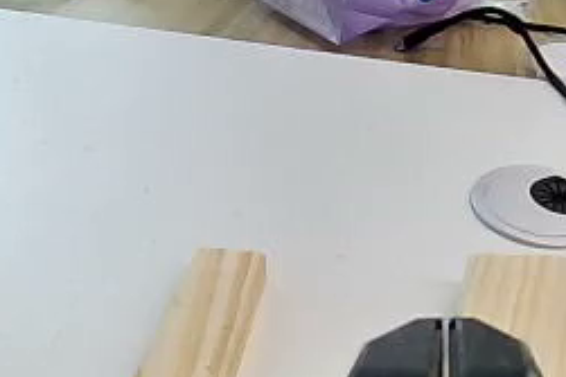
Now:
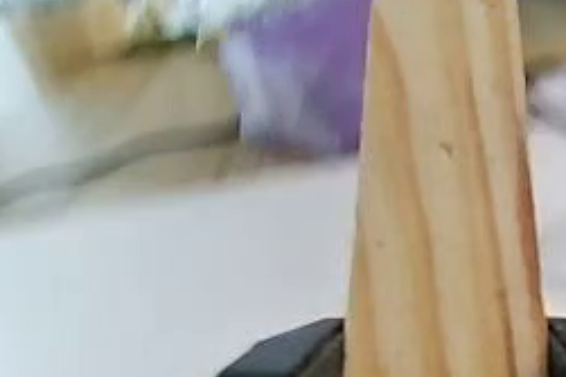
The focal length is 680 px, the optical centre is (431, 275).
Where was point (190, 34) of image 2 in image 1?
out of view
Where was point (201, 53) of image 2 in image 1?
out of view
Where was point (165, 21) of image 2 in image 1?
out of view
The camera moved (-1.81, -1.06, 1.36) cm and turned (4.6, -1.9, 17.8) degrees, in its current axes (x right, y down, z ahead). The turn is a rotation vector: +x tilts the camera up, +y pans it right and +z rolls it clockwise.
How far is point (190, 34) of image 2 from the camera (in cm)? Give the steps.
In image 1: out of view, so can't triangulate
Estimated depth ~ 57.5 cm
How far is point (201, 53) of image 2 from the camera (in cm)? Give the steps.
In image 1: out of view, so can't triangulate
Estimated depth ~ 53.3 cm
